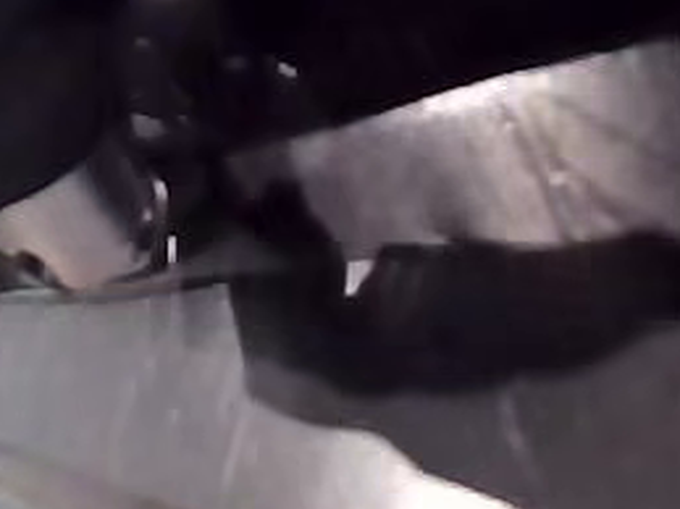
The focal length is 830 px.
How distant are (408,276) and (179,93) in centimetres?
4.7

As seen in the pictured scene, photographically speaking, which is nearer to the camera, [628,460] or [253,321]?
[628,460]

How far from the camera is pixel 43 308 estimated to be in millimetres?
143

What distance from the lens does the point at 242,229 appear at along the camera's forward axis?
114mm

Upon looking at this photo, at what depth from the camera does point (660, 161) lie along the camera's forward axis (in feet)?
0.273

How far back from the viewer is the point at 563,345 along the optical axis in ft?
0.274

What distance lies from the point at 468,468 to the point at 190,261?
0.167 ft

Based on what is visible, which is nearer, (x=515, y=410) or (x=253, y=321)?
(x=515, y=410)

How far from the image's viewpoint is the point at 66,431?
12.4 cm

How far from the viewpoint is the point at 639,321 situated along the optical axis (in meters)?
0.080

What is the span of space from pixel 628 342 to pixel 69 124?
0.186 ft

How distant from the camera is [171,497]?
10.8 cm

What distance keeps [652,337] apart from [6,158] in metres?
0.062

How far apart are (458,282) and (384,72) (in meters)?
0.032

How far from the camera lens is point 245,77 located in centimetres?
11.8

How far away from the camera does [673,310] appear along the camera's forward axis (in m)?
0.078

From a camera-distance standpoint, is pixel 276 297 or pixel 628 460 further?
pixel 276 297

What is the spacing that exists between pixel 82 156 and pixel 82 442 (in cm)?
5.2

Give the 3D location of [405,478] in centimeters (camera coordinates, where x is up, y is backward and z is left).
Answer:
(-2.3, -9.0, -0.6)

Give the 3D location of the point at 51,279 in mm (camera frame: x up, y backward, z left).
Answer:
(-4, -110, 40)

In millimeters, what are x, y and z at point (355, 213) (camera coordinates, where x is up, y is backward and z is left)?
(5, -104, -2)
